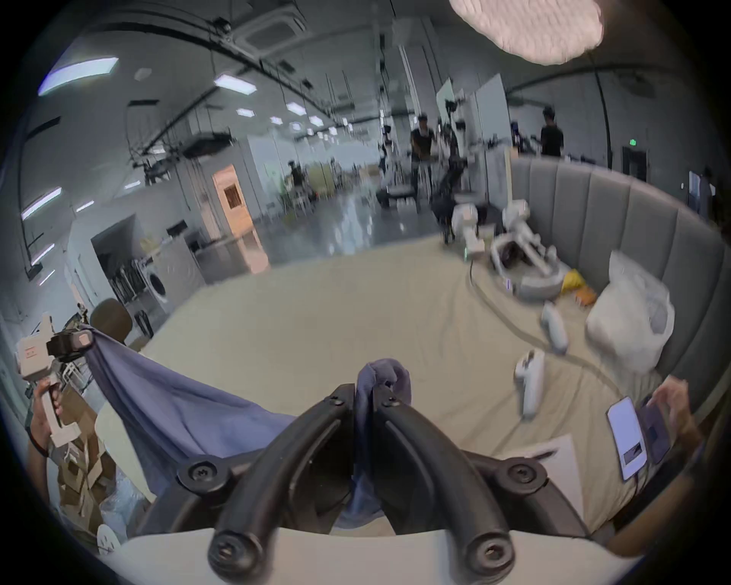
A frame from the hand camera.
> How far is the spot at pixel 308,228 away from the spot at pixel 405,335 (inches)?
Somewhere around 152.0 inches.
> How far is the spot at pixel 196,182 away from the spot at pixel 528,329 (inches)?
Somewhere around 334.2 inches.
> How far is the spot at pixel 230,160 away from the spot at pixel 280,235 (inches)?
Somewhere around 166.7 inches.
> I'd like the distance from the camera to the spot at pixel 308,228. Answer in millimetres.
It's 3928 millimetres away.
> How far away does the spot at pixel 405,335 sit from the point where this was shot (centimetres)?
Maybe 50.6 centimetres.
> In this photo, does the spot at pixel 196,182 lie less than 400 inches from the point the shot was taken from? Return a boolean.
true
